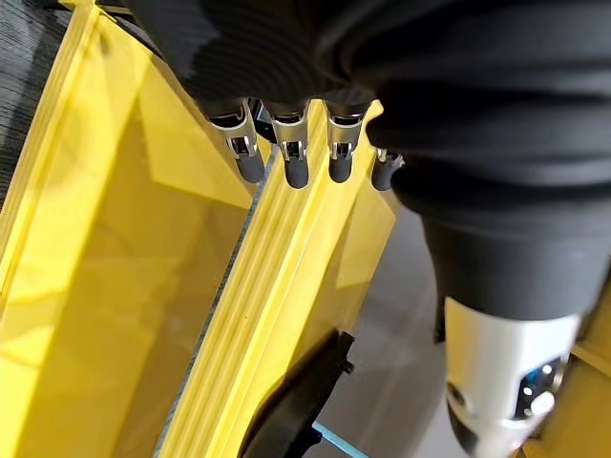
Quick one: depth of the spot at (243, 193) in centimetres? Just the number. 67.0
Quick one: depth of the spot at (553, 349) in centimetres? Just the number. 6.1
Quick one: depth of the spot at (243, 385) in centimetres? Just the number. 23.3
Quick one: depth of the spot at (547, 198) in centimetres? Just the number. 4.7
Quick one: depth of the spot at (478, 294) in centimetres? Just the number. 6.0
